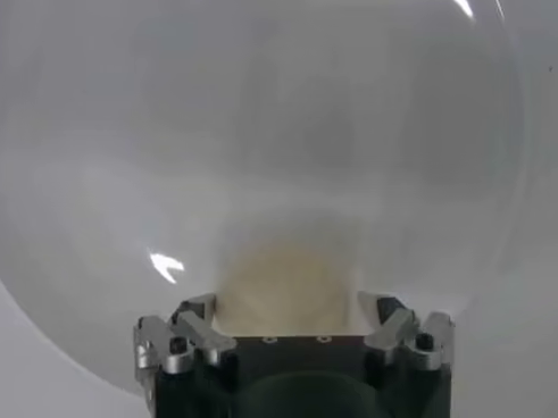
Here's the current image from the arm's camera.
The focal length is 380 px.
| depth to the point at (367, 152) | 23.2cm. |
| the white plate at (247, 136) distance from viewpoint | 22.4cm. |
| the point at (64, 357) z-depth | 22.6cm. |
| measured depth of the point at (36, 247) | 21.6cm. |
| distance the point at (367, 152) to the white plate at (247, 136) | 7.4cm. |
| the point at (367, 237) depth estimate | 23.8cm. |
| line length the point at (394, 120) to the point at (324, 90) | 4.7cm. |
